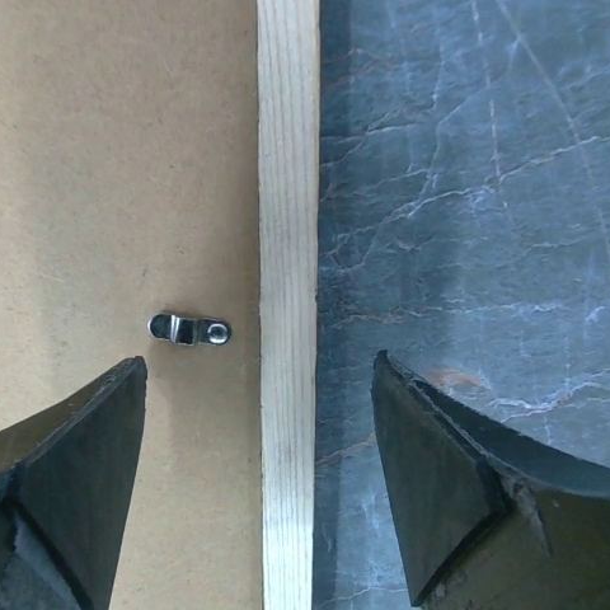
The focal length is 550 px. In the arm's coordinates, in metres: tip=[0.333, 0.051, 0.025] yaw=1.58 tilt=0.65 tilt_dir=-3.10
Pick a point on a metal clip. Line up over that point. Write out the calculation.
Metal clip: at (186, 331)
Going straight down, the gripper lands at: (259, 360)
Error right in the picture: about -0.022 m
Error up in the picture: about 0.006 m
Picture right, in the arm's axes = (cos(yaw), sin(yaw)) = (cos(1.58), sin(1.58)) = (-0.009, 1.000)
Picture up, in the arm's axes = (-sin(yaw), cos(yaw)) = (-1.000, -0.009)
Move = error right * picture right + error up * picture up = -0.022 * (-0.009, 1.000) + 0.006 * (-1.000, -0.009) = (-0.006, -0.022) m
Goal = tip + move = (0.333, 0.051) + (-0.006, -0.022) = (0.327, 0.029) m
Length of the move = sqrt((-0.006)^2 + (-0.022)^2) = 0.023 m
Lined up already (within 0.02 m)? 0.023 >= 0.02, so no
